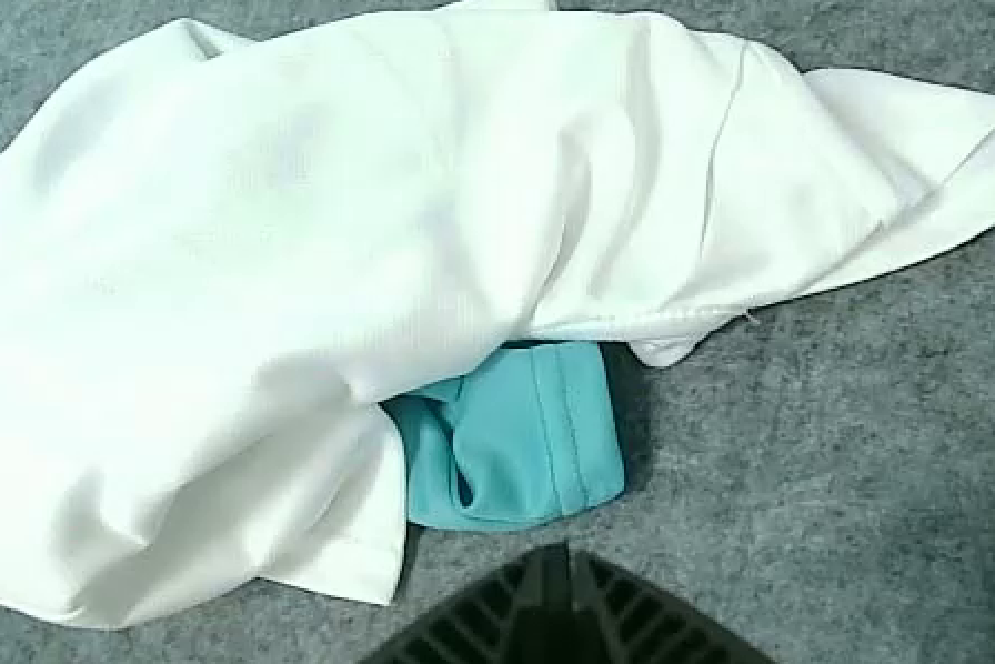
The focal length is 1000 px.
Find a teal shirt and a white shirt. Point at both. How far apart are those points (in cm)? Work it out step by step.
Teal shirt: at (514, 434), depth ~ 25.3 cm
White shirt: at (367, 205), depth ~ 25.0 cm
Gap across the image ~ 6.8 cm
Depth gap = 25.3 - 25.0 = 0.3 cm
Straight-line distance = sqrt(gap across the image**2 + depth gap**2) = sqrt(6.8**2 + 0.3**2) = 6.8 cm
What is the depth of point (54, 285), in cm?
24.4
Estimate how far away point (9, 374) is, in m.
0.236
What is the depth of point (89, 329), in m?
0.237
